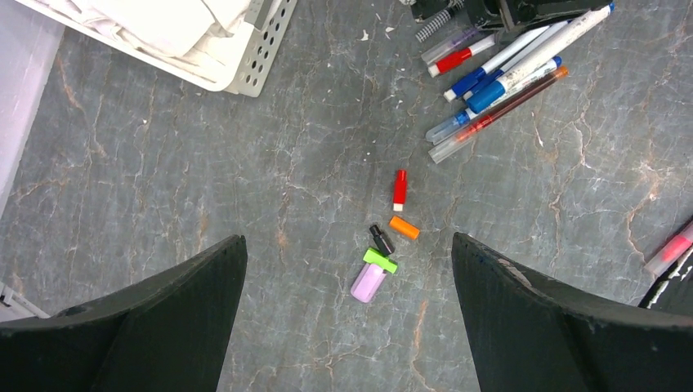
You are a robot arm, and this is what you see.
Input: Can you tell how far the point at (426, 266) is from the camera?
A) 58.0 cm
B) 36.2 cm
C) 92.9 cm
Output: B
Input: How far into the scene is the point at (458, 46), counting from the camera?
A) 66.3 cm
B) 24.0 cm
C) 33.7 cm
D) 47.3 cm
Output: C
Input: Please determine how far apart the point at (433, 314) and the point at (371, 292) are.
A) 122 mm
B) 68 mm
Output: B
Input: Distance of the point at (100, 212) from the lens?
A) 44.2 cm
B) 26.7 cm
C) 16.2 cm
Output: A
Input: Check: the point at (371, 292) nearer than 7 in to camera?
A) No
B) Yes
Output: A
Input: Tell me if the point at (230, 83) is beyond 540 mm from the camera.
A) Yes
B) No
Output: B
